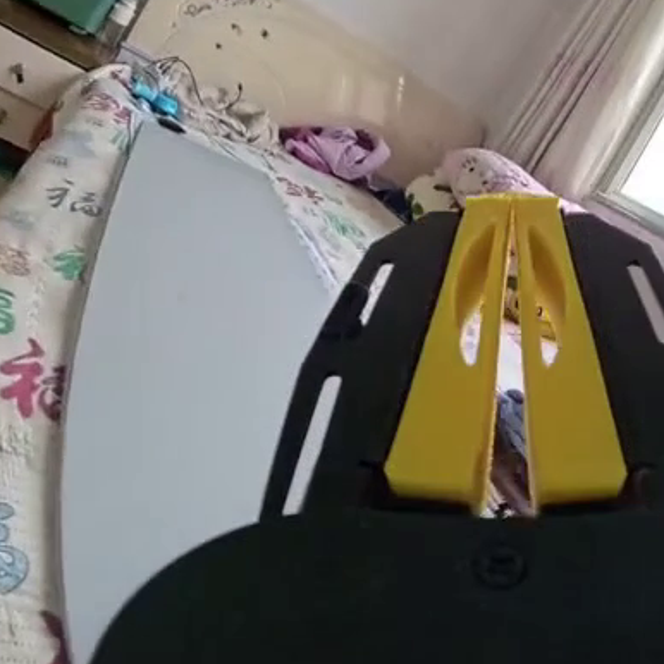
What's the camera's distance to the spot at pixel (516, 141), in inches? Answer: 101.0 in
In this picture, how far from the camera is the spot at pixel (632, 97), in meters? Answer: 2.015 m
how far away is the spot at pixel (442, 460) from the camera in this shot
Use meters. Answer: 0.071 m
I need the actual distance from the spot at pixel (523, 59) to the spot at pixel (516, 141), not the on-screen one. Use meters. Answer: 0.730 m
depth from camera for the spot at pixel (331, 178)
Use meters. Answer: 2.329 m
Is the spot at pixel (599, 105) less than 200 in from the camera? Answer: yep
